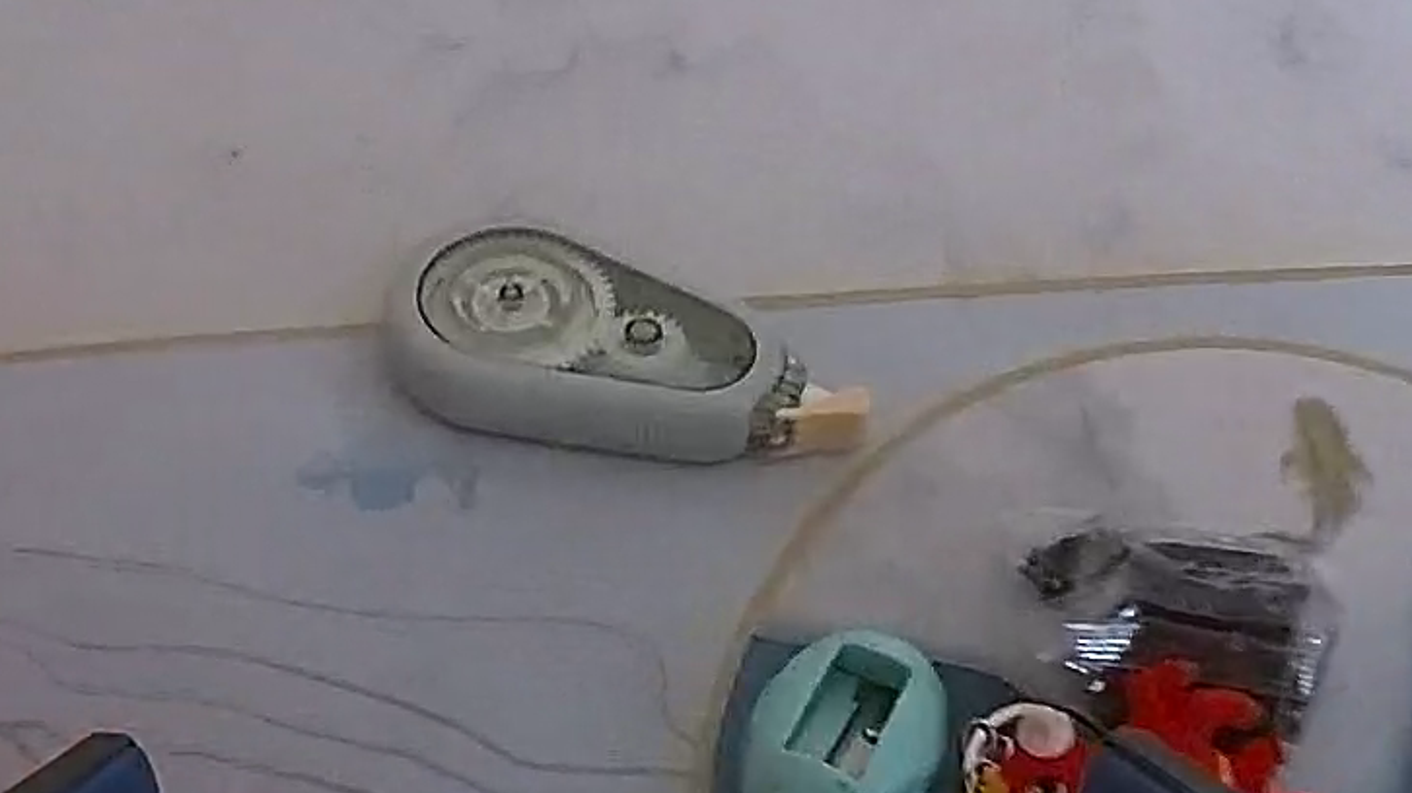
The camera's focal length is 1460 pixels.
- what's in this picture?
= a few small items, including a correction tape dispenser, a teal sharpener and a dark shiny packet, sit on a pale surface marked with lines and smudges.
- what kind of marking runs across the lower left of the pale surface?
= thin wavy grey lines
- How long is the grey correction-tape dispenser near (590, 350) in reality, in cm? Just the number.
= 9.4
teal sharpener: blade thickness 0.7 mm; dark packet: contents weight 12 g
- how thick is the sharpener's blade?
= the sharpener's blade is 0.7 mm thick.
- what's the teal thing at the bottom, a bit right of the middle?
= a pencil sharpener
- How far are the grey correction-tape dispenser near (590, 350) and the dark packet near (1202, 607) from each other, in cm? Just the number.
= 12.3
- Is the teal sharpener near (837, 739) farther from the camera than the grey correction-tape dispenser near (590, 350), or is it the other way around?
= grey correction-tape dispenser
